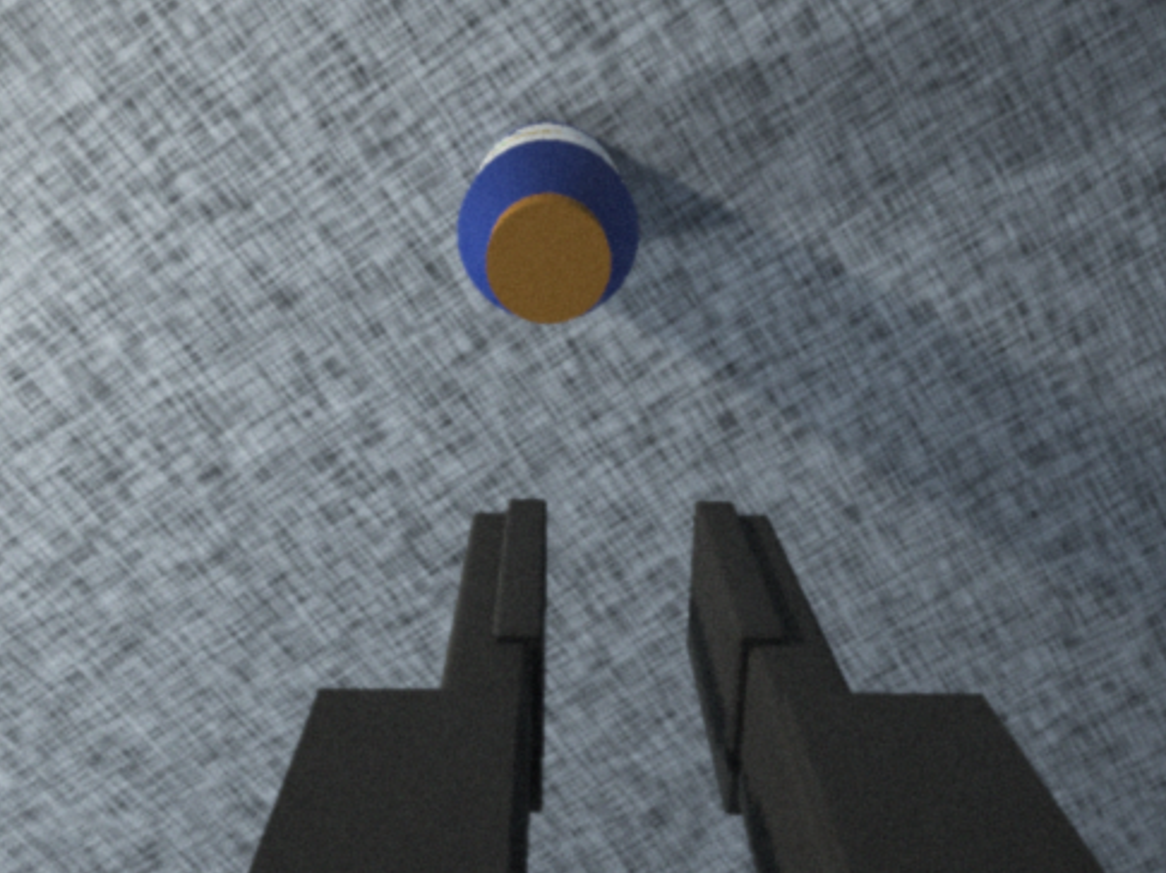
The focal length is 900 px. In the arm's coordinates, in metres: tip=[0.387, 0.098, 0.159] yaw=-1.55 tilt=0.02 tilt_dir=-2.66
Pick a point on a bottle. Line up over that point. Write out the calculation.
Bottle: at (548, 229)
Going straight down, the gripper lands at: (576, 260)
Error right in the picture ≈ -0.010 m
Error up in the picture ≈ 0.034 m
Picture right, in the arm's axes = (cos(yaw), sin(yaw)) = (cos(-1.55), sin(-1.55)) = (0.021, -1.000)
Picture up, in the arm's axes = (-sin(yaw), cos(yaw)) = (1.000, 0.021)
Move = error right * picture right + error up * picture up = -0.010 * (0.021, -1.000) + 0.034 * (1.000, 0.021) = (0.034, 0.011) m
Target = tip + move = (0.387, 0.098) + (0.034, 0.011) = (0.421, 0.109) m
Distance to move = sqrt(0.034^2 + 0.011^2) = 0.036 m
Already lined up (within 0.02 m)? 0.036 >= 0.02, so no
